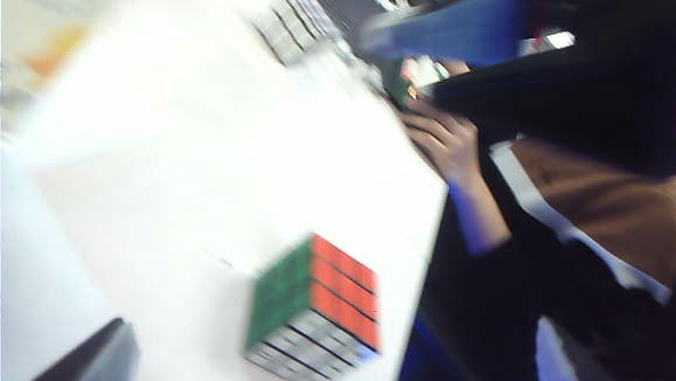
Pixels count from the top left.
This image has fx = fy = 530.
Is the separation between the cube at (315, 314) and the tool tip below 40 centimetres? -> Yep.
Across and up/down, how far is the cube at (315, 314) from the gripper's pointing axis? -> Left by 2.9 centimetres / down by 15.7 centimetres.
